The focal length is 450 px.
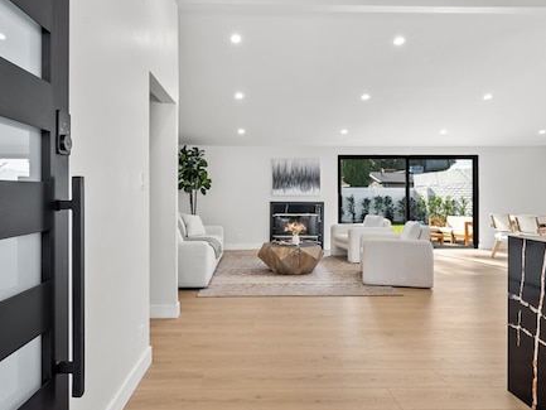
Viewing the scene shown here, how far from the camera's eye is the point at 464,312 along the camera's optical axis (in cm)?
436

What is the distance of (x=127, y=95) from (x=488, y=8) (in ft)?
11.2

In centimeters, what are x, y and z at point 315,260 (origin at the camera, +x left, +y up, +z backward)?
(-58, -76, -621)

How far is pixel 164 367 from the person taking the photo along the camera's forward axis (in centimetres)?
289

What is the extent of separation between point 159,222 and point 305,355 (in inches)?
66.9

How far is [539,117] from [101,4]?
809 centimetres

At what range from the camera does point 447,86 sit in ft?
22.0

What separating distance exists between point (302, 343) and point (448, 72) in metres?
4.67

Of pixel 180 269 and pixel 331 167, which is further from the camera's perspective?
pixel 331 167

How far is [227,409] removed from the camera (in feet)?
7.73

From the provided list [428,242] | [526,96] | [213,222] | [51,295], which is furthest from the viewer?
[213,222]

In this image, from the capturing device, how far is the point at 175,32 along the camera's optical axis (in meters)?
3.87

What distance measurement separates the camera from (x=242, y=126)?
8.18 m

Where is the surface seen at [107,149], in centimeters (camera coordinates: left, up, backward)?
(77, 26, -207)

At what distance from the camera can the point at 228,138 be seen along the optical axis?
876 cm

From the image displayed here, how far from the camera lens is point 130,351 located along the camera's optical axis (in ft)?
8.15

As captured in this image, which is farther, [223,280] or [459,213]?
[459,213]

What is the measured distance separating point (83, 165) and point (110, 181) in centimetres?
35

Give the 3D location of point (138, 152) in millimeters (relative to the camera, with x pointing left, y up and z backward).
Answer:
(798, 314, -2632)

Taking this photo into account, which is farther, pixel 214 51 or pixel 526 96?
pixel 526 96

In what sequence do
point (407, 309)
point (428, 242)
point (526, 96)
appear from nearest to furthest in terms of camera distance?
1. point (407, 309)
2. point (428, 242)
3. point (526, 96)

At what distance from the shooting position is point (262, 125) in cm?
812

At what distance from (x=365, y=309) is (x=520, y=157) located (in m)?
6.87
